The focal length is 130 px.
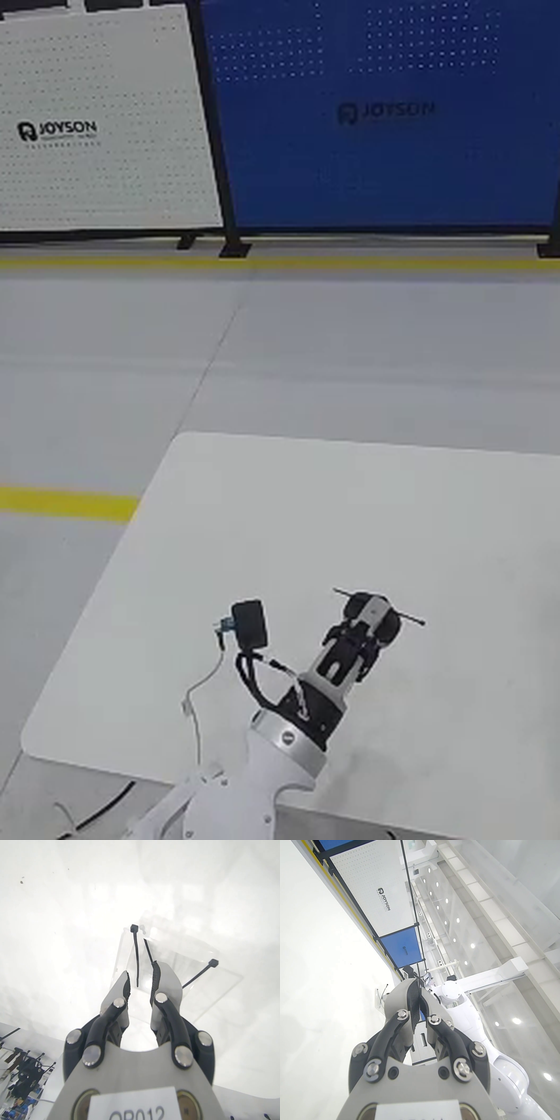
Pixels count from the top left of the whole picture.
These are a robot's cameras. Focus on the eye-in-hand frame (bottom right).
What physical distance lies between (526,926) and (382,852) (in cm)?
340.2

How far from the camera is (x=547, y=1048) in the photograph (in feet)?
8.66

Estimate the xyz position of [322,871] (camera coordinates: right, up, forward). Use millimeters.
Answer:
(-1184, 1310, 1441)

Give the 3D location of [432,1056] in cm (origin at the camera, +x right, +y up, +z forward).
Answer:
(11.2, -66.1, 100.1)

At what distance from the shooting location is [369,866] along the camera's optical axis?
5.331 feet

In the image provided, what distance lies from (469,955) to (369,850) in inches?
171.56

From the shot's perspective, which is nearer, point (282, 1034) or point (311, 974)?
point (282, 1034)

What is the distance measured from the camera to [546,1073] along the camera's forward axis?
2.68 metres

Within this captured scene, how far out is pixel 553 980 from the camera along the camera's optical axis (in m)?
2.40

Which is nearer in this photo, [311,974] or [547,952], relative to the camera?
[311,974]

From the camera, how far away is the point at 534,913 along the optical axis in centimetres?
274.6

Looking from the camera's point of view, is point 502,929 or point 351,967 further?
point 502,929

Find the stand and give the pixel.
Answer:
[381, 998]

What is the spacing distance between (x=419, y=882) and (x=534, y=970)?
21.418ft

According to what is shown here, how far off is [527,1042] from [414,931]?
4144 millimetres

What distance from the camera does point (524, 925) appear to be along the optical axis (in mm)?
3033

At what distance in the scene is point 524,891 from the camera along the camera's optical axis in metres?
2.82

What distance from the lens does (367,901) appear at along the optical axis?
2046mm
